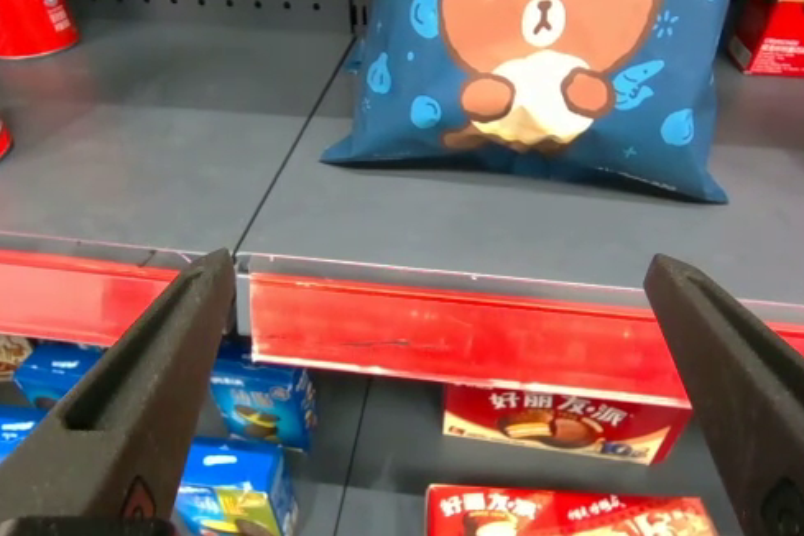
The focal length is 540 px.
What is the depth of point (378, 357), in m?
0.239
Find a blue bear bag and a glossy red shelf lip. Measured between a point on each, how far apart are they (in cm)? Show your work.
Blue bear bag: at (536, 83), depth ≈ 25.7 cm
Glossy red shelf lip: at (36, 295), depth ≈ 25.0 cm
Gap across the image ≈ 25.6 cm
Depth gap = 25.7 - 25.0 = 0.7 cm
Distance = √(gap across the image² + depth gap²) = √(25.6² + 0.7²) = 25.6 cm
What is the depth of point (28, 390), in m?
0.561
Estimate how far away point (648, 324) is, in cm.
22.1
